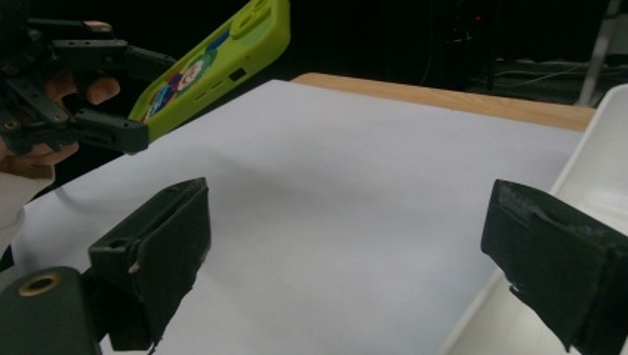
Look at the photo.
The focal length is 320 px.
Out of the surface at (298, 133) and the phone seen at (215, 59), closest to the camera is the phone seen at (215, 59).
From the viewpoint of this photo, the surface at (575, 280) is 64mm away.
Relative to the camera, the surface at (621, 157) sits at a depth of 245mm.
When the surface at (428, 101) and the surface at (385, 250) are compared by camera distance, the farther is the surface at (428, 101).
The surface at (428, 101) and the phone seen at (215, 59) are 390mm apart.
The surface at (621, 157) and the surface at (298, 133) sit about 345mm from each other.
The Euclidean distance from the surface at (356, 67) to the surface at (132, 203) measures 1424mm.
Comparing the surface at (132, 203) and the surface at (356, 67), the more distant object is the surface at (356, 67).
